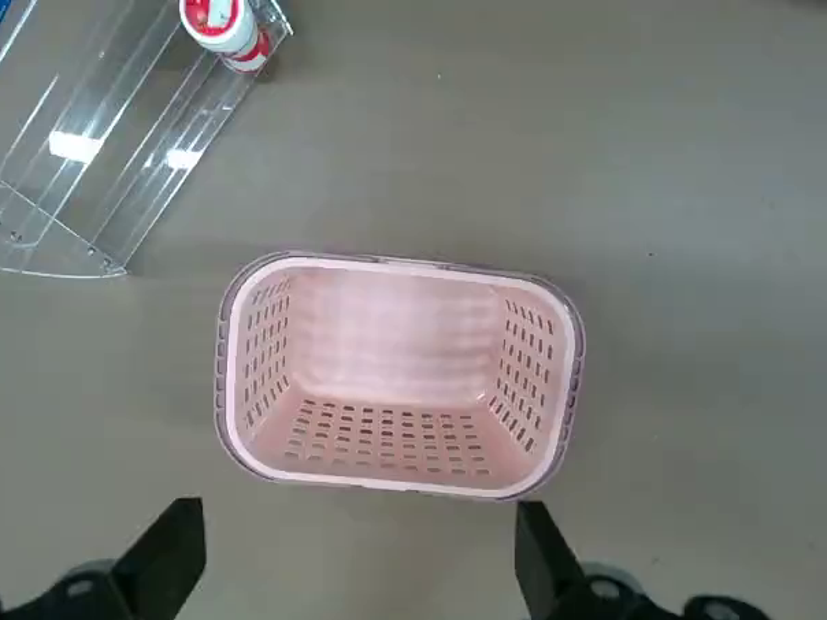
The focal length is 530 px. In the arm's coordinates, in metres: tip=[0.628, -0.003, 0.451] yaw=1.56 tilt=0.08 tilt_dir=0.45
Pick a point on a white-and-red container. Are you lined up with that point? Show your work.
White-and-red container: pixel (222, 26)
Going straight down, the gripper lands at: (376, 303)
Gap right in the picture ≈ -0.122 m
Gap up in the picture ≈ 0.244 m
Picture right, in the arm's axes = (cos(yaw), sin(yaw)) = (cos(1.56), sin(1.56)) = (0.011, 1.000)
Picture up, in the arm's axes = (-sin(yaw), cos(yaw)) = (-1.000, 0.011)
Move = gap right × picture right + gap up × picture up = -0.122 × (0.011, 1.000) + 0.244 × (-1.000, 0.011) = (-0.245, -0.119) m
Target = tip + move = (0.628, -0.003) + (-0.245, -0.119) = (0.383, -0.122) m
Length of the move = √((-0.245)² + (-0.119)²) = 0.272 m
Lined up (within 0.02 m)? 0.272 ≥ 0.02, so no
